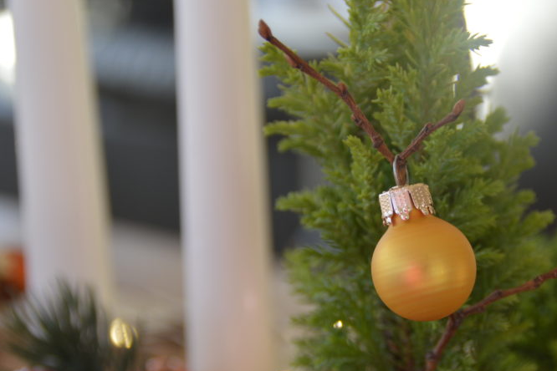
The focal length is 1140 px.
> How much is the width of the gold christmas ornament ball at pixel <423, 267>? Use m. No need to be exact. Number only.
0.03
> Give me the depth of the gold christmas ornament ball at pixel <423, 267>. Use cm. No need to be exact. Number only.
32
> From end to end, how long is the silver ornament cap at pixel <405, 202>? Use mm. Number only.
15
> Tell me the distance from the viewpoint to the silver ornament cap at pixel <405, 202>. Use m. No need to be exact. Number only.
0.33
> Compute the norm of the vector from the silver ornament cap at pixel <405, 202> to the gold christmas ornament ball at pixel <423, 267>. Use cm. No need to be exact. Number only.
2
